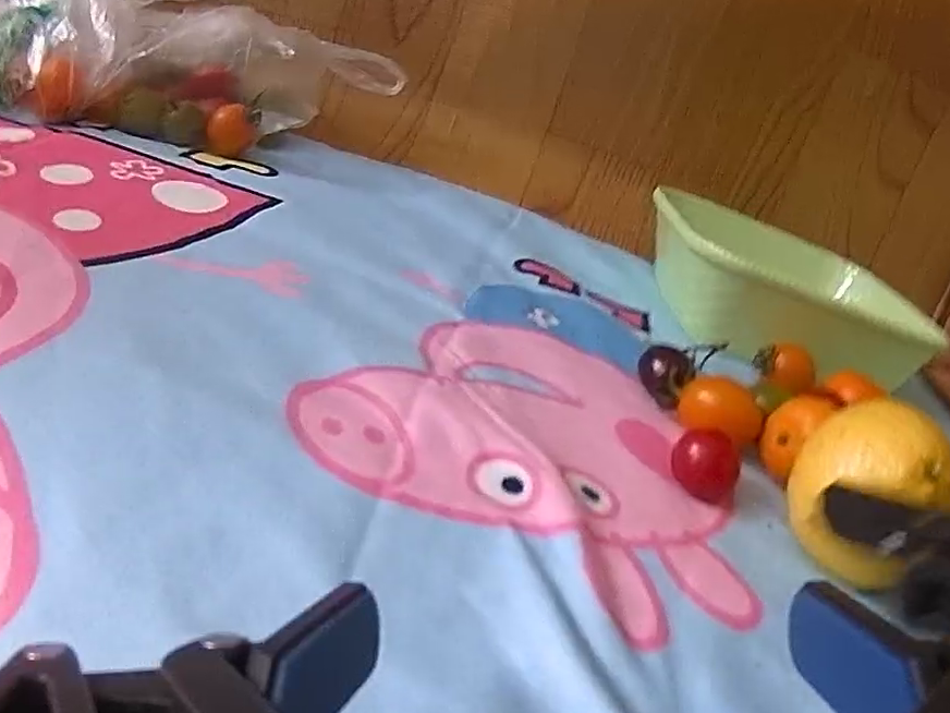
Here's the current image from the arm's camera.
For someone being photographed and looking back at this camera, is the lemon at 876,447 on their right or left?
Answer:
left
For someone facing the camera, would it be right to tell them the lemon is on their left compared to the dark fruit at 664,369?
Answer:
yes
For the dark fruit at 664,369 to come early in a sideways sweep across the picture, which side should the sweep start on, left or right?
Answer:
right
